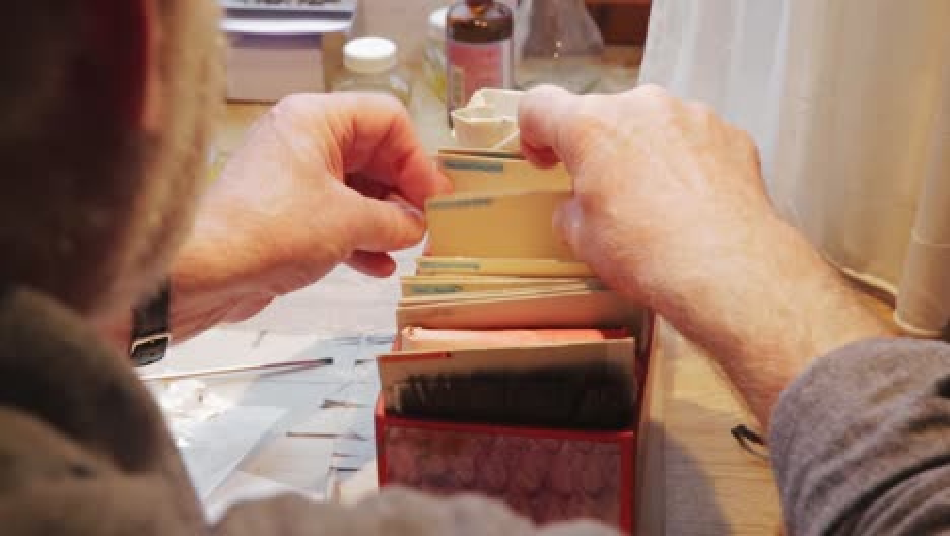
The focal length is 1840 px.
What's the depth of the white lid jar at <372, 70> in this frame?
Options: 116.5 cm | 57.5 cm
116.5 cm
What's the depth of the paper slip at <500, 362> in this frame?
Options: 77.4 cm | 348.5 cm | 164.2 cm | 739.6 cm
77.4 cm
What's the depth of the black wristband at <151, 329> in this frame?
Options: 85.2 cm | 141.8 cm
85.2 cm
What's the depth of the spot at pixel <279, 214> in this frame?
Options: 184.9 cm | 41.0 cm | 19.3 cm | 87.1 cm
87.1 cm
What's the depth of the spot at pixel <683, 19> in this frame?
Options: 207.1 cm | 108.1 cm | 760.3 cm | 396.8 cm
108.1 cm
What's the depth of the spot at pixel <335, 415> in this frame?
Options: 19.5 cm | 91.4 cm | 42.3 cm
91.4 cm
